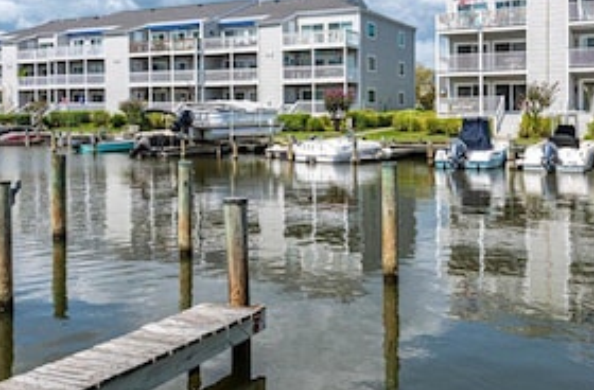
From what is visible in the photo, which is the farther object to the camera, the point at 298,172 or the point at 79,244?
the point at 298,172

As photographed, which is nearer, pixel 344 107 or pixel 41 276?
pixel 41 276

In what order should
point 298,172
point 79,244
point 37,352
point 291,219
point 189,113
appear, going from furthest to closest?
point 189,113, point 298,172, point 291,219, point 79,244, point 37,352

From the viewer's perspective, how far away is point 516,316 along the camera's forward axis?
1365 cm

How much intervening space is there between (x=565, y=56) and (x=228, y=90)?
34.5 meters

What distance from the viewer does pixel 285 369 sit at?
36.4 feet

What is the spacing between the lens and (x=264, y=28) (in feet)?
253

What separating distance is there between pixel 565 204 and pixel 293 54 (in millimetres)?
49113

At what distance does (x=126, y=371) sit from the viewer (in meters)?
8.26

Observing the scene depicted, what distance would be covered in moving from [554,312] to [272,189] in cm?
2370

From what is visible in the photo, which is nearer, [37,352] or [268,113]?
[37,352]

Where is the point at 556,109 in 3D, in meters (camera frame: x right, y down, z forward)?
(16.84, -5.51, 54.20)

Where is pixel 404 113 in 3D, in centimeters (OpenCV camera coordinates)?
(802, -602, 6268)

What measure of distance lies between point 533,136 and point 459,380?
42121 mm

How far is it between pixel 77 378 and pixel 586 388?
6.05 m

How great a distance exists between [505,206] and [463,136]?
16516mm

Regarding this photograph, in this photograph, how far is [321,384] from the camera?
34.4ft

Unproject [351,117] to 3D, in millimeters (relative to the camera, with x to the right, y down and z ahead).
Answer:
(4138, -5810, 63930)

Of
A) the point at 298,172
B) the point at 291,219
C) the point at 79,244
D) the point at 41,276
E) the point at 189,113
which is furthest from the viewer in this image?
the point at 189,113

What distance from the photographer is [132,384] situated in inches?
329

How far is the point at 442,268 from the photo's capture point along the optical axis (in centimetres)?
1829

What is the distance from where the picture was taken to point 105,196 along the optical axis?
34.3 m

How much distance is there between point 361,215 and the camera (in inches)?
1103
